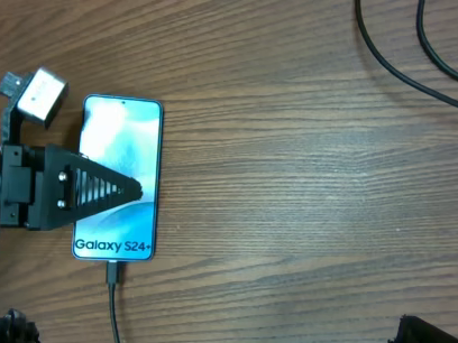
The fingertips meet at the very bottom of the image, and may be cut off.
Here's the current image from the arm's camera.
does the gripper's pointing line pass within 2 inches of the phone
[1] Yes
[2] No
[2] No

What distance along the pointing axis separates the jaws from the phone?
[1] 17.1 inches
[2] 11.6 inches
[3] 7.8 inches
[2] 11.6 inches

